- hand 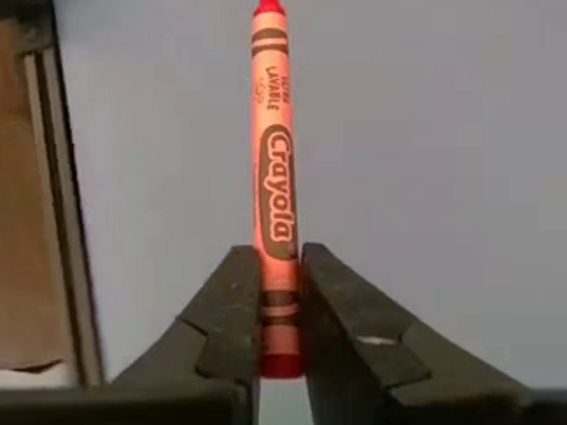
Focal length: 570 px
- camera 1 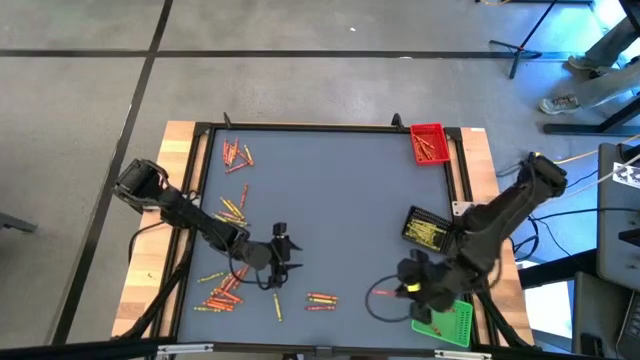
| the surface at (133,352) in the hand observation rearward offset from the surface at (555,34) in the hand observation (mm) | 42 |
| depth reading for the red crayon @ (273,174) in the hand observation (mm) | 109 |
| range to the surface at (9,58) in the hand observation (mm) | 308 |
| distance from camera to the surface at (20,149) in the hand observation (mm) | 307 |
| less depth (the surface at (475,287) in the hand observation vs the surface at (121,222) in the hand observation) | surface at (475,287) in the hand observation |
